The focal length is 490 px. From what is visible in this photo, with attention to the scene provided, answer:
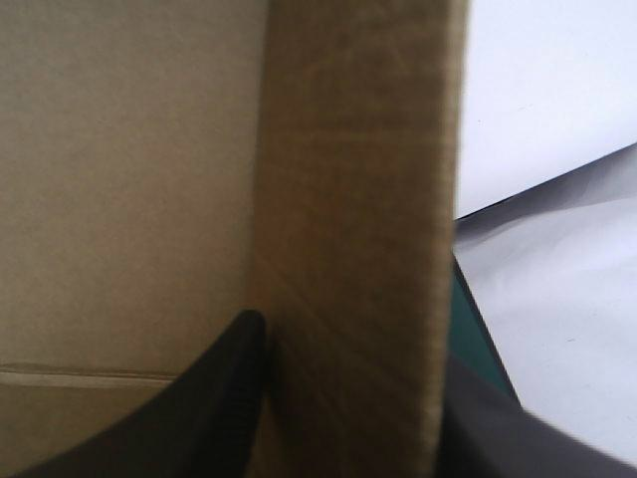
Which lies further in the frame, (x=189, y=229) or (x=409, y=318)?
(x=189, y=229)

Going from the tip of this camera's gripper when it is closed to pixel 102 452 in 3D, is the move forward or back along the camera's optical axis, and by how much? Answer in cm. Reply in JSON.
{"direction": "back", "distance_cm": 5.7}

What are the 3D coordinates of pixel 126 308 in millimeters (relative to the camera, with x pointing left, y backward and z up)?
(58, -151, -28)

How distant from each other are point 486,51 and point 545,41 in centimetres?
2.3

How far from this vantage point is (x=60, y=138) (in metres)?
0.144

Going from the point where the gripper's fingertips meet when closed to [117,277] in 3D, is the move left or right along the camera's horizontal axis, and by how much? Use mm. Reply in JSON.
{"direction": "left", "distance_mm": 62}

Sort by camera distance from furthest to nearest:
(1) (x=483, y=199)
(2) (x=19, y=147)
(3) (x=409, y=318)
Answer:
1. (1) (x=483, y=199)
2. (2) (x=19, y=147)
3. (3) (x=409, y=318)

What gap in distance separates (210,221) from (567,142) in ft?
0.451

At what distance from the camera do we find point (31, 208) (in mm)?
144

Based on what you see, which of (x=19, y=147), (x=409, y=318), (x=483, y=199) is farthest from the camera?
(x=483, y=199)

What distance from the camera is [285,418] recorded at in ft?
0.377

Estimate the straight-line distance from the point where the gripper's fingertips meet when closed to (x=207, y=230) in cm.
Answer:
5.5

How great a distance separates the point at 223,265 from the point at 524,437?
0.106 meters

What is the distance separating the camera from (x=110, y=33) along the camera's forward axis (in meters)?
0.146

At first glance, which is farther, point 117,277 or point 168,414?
point 117,277

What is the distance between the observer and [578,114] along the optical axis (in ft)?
0.618

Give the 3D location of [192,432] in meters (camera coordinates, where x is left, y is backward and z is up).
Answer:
(0.018, -0.070, -0.031)

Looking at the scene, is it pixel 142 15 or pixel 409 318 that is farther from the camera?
pixel 142 15

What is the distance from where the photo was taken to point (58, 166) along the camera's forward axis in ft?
0.475

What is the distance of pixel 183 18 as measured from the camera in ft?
0.489

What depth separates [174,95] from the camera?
14.9cm

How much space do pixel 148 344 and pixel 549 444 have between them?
0.394ft

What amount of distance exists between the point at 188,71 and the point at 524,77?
0.122 meters

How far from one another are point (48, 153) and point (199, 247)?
0.167 ft

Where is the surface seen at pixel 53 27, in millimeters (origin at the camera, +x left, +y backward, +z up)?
(76, -143, 54)

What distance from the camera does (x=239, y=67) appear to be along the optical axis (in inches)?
6.01

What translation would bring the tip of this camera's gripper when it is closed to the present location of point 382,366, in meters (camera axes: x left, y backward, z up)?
(-0.009, 0.046, 0.009)
